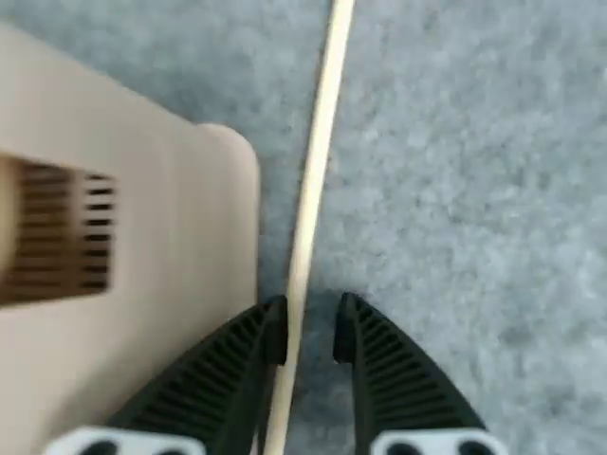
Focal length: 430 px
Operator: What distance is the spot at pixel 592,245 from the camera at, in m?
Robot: 0.10 m
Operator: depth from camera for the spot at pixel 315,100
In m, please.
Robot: 0.13 m
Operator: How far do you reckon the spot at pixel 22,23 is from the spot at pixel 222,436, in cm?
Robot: 19 cm
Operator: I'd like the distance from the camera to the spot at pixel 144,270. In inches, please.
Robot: 3 in
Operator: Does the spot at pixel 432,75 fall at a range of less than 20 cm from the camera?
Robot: yes
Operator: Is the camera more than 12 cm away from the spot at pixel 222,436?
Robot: no
